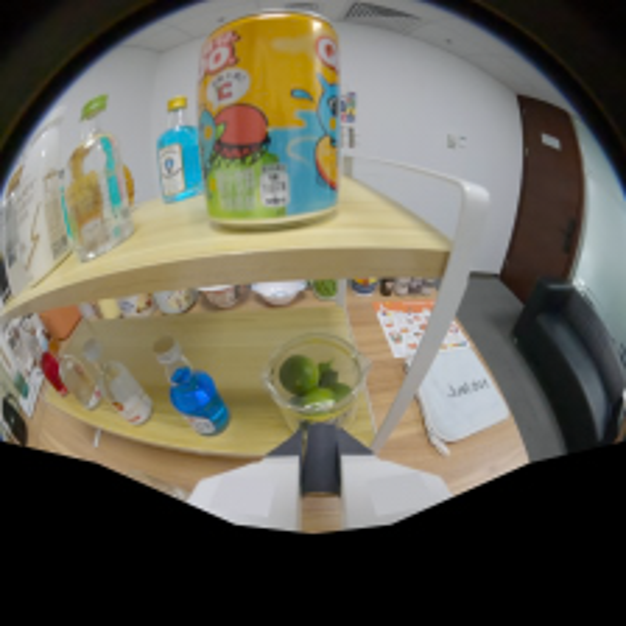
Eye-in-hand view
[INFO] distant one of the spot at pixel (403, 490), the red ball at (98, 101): not visible
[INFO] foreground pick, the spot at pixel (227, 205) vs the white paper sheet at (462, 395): the spot at pixel (227, 205)
